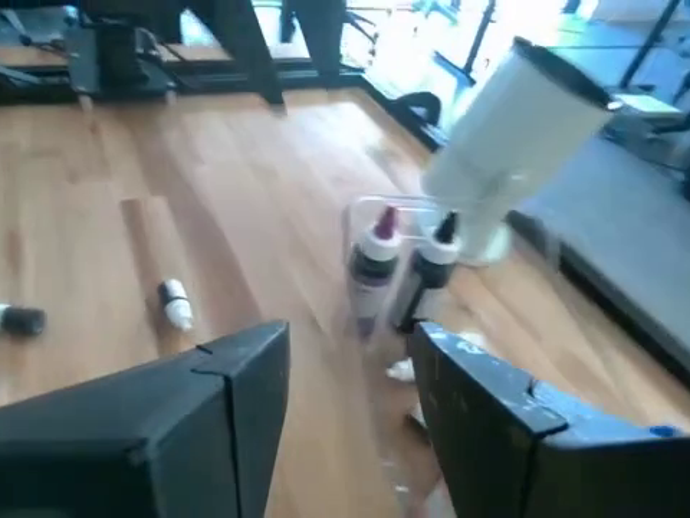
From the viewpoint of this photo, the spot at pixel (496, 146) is 40.9 centimeters away.
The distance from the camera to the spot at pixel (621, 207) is 239.1 centimeters.
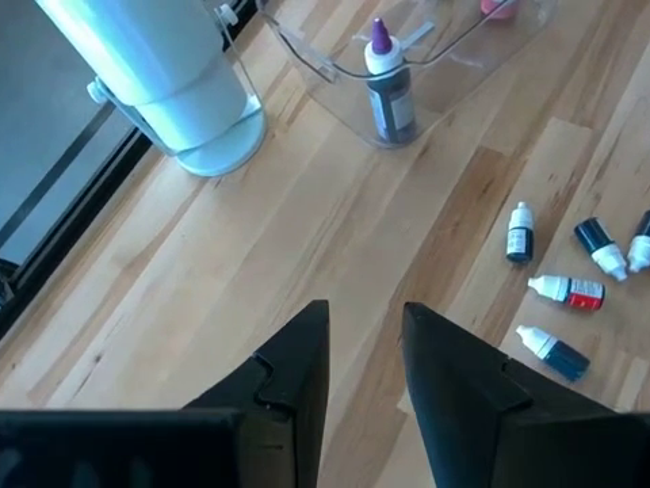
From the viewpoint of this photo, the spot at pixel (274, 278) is 38.8 centimeters away.
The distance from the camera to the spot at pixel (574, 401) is 6.1 centimeters.
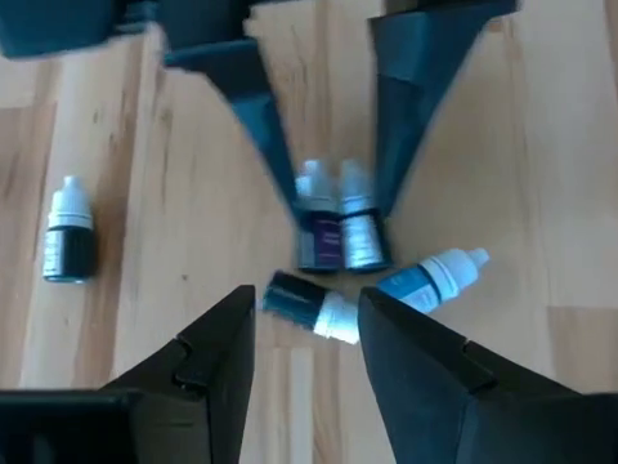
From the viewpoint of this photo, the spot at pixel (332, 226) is 17.3 centimeters away.
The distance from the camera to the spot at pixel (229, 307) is 8.9 centimeters.
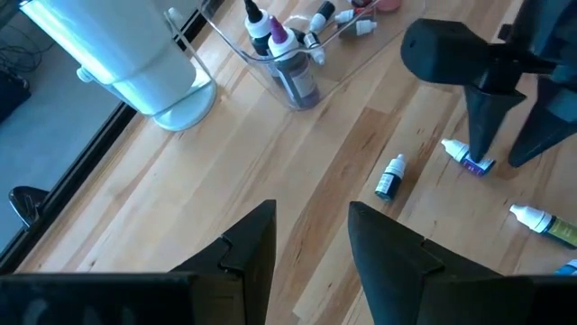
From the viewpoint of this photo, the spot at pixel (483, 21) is 34.1 centimeters away.
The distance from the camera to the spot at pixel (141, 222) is 37.4 centimeters.
